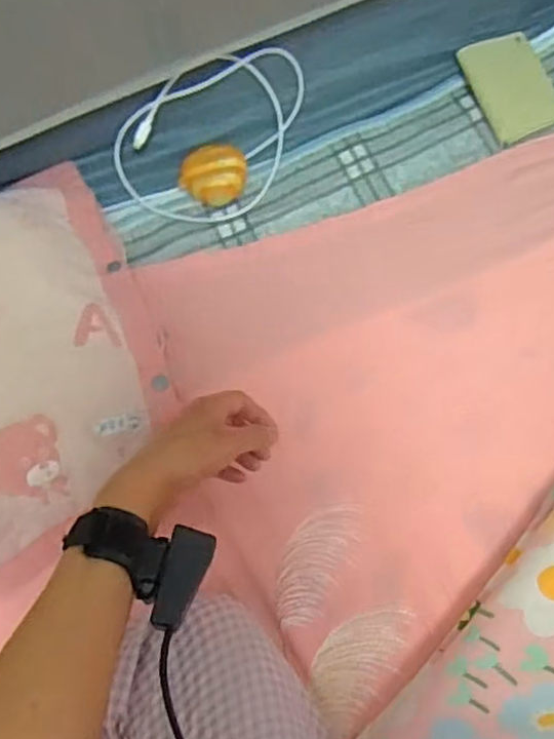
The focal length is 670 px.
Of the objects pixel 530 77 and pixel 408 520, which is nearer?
pixel 408 520

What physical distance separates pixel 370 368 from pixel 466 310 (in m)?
0.107

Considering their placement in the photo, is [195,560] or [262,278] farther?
[262,278]

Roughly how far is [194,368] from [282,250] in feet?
0.526

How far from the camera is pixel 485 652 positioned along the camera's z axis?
47.7cm

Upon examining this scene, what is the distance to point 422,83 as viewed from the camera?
79.5cm

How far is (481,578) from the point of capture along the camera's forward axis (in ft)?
1.837

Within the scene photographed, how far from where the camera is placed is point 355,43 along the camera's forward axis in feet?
2.525

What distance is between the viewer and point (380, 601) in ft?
1.871

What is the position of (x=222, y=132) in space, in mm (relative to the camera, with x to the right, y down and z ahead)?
(-51, -231, 755)

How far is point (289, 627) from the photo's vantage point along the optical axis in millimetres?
568

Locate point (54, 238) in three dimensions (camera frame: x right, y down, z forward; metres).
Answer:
(-0.192, -0.108, 0.654)

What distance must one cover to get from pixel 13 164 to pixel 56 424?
0.936 ft

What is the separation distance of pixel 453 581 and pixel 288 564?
0.150 metres

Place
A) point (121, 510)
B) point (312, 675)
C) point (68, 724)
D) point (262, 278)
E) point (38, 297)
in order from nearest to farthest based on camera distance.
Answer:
point (68, 724) → point (121, 510) → point (312, 675) → point (38, 297) → point (262, 278)

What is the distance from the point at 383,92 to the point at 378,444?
0.396 meters

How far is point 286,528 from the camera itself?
23.92 inches

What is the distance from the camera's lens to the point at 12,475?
0.579 meters

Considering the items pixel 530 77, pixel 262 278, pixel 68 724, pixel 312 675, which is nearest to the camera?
pixel 68 724

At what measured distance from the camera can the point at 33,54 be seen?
0.801m

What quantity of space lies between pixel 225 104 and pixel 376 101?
165 millimetres

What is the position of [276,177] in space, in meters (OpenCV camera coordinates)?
(0.003, -0.193, 0.760)

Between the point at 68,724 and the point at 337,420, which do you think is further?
the point at 337,420
